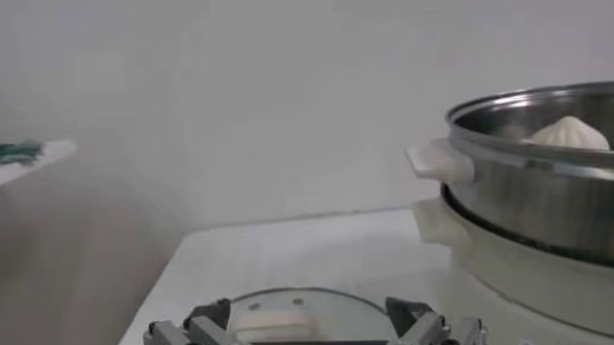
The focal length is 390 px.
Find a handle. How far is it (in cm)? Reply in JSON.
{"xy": [442, 164], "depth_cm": 31.6}
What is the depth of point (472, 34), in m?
0.601
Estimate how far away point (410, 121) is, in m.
0.655
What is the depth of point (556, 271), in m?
0.262
